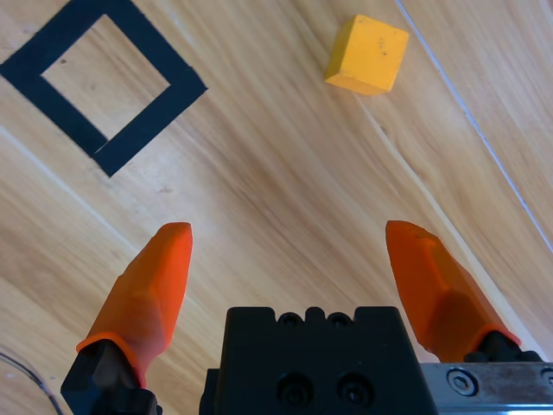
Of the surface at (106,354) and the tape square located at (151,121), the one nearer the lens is the surface at (106,354).
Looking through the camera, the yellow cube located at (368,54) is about 0.227 metres away.
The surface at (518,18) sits 0.273 metres from the camera.
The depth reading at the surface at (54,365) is 0.290 metres.
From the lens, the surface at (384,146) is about 0.285 metres away.
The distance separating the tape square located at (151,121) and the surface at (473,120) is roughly 0.268 metres.
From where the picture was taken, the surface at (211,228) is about 0.281 metres away.
